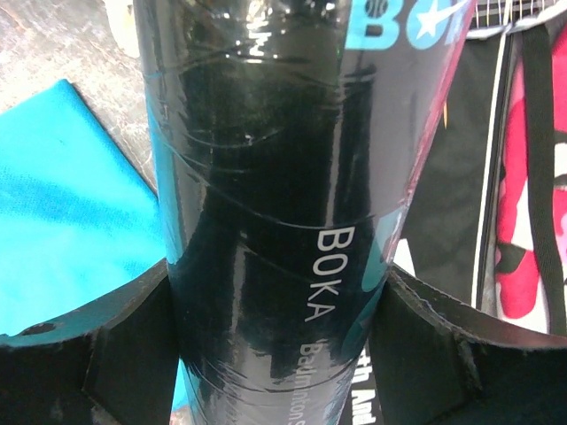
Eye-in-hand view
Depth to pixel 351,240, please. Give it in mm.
77 mm
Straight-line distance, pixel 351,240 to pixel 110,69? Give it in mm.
238 mm
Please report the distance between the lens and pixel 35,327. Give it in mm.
75 mm
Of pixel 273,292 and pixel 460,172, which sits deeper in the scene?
Pixel 460,172
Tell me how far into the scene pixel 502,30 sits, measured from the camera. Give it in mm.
279 mm
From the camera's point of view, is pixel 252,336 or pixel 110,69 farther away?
Pixel 110,69
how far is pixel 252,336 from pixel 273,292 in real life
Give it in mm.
16 mm
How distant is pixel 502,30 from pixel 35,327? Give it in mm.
332 mm
